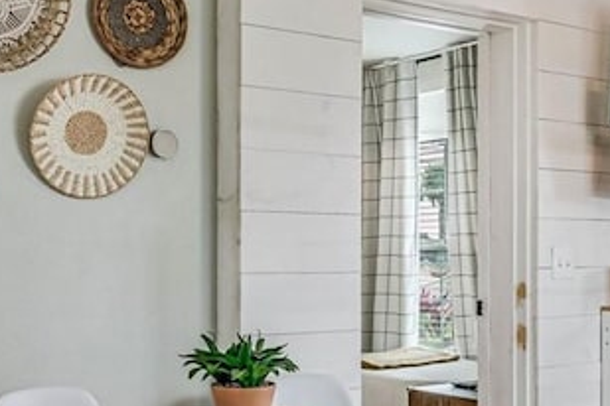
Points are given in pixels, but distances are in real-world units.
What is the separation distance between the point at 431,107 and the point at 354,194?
10.6ft

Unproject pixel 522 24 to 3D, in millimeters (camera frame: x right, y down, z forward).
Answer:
(833, -681, 3677)

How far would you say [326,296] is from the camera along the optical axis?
3.05 metres

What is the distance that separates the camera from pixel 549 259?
12.0ft

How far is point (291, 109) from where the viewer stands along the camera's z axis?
3.01 m

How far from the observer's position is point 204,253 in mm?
2908

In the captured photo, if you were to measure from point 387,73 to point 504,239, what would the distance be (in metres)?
3.03

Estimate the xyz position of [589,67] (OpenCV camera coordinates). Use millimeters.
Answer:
(1138, -538, 3826)

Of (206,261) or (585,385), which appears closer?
(206,261)

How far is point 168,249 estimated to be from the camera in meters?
2.83

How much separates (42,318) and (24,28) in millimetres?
797

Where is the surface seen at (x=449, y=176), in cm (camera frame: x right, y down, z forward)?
(92, -17, 603)

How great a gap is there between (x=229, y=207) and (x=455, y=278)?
3209 mm

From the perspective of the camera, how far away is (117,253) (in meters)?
2.74

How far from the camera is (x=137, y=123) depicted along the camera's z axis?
278 cm

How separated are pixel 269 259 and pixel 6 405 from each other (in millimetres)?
919

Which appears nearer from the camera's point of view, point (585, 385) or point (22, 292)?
point (22, 292)

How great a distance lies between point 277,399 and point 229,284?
44cm

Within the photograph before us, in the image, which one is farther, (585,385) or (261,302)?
(585,385)

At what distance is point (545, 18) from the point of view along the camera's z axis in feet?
12.1

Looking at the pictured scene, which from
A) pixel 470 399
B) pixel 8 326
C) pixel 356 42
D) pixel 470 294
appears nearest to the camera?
pixel 8 326

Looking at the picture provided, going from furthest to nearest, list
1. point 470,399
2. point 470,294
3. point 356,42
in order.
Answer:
point 470,294 → point 470,399 → point 356,42

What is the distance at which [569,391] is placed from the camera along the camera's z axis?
3.68 metres
